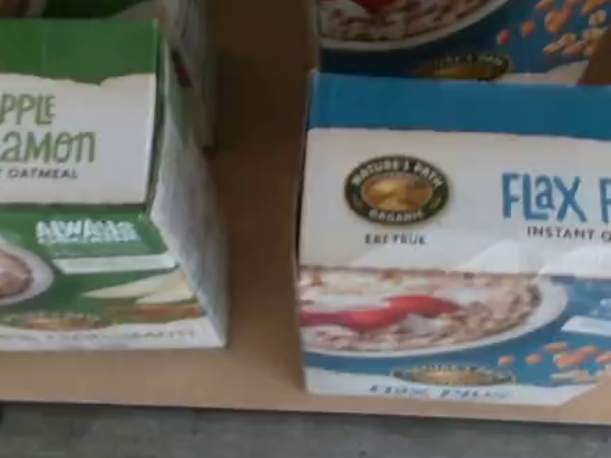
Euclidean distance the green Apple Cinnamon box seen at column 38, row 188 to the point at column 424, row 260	11.1 centimetres
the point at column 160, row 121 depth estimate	25.1 centimetres
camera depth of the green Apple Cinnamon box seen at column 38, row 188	24.1 centimetres
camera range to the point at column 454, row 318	27.3 centimetres
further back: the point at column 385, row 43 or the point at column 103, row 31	the point at column 385, row 43
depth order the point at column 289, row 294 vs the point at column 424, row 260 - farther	the point at column 289, row 294
